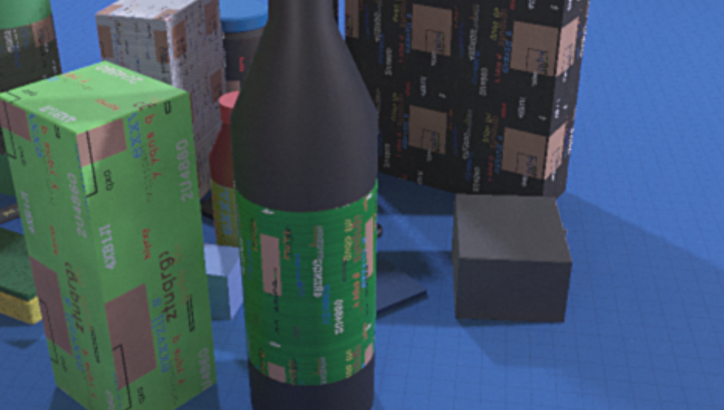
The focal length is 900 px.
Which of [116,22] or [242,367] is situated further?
[116,22]

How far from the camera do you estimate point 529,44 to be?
2.248ft

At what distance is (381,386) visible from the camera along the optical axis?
0.559 meters

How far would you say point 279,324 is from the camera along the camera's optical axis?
0.481 m

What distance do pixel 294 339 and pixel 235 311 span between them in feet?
0.496

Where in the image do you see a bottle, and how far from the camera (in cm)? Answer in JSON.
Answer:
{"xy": [305, 187], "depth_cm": 43.9}

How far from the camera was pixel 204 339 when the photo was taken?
538 mm

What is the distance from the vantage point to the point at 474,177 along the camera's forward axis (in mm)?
762

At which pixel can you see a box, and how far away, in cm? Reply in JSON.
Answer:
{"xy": [509, 259], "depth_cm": 59.6}

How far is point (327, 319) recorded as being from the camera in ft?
1.570

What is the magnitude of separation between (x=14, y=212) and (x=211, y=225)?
16.3 centimetres

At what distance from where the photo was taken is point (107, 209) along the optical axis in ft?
1.475

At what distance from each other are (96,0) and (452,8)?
2.509ft

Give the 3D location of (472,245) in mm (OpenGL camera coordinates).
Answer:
(75, -27, -610)

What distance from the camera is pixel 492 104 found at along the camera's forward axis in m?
0.724

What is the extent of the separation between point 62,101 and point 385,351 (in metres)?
0.262

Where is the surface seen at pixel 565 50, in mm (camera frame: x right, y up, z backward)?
(154, 117, -687)
